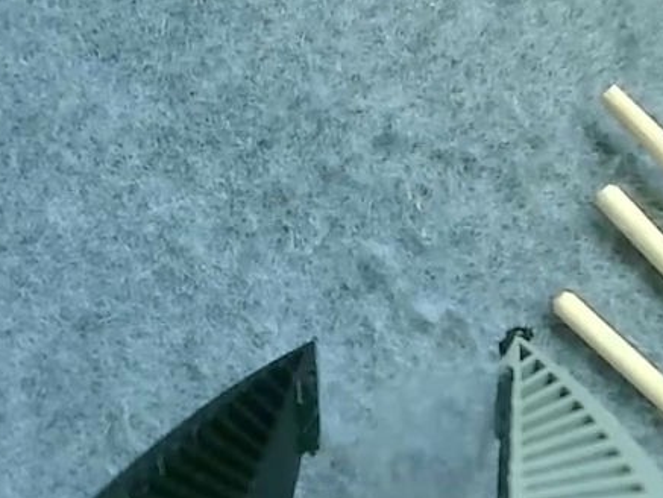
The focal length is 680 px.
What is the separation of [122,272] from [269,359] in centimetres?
3.9

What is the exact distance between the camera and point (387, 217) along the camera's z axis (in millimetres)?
152

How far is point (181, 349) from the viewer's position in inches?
6.08

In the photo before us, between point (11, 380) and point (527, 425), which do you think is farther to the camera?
point (11, 380)

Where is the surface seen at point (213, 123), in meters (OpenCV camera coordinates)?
(-0.027, -0.029, 0.158)

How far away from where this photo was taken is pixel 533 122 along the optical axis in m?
0.15

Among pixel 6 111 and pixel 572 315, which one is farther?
pixel 6 111

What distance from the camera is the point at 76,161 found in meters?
0.16

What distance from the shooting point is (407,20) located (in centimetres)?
15.6

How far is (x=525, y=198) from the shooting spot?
149 mm

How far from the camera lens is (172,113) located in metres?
0.16

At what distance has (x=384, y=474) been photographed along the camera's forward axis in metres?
0.15

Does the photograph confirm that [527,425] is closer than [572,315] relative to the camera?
Yes

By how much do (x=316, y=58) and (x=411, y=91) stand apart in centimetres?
2.3

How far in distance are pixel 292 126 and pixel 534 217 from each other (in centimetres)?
5.8

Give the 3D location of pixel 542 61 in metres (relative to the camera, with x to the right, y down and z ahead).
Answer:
(0.046, -0.041, 0.152)

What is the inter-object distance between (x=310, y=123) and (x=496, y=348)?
2.55 inches
